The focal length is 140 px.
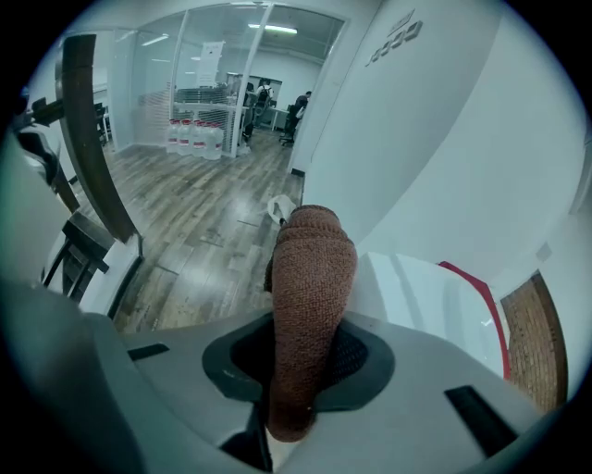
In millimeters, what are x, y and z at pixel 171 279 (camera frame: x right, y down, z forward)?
(-804, 259, 689)

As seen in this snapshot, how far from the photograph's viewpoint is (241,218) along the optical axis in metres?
1.198

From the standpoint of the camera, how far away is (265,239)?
3.731 ft

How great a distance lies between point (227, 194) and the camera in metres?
1.328

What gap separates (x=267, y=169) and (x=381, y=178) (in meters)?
1.978

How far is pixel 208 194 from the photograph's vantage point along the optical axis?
4.081 feet

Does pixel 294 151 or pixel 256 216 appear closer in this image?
pixel 256 216

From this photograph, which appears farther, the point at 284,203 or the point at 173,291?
the point at 284,203

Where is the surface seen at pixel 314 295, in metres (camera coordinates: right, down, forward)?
(0.008, 0.029, 0.067)

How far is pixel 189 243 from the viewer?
2.889ft

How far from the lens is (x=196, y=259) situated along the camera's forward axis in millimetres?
831

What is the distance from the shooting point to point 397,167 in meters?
0.249

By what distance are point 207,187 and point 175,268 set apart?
954 millimetres

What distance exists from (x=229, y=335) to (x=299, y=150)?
2.169 metres

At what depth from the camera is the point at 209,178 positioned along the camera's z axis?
1420 mm

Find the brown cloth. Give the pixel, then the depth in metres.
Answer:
(313, 269), 0.072 metres

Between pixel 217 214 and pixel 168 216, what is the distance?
1.457 ft
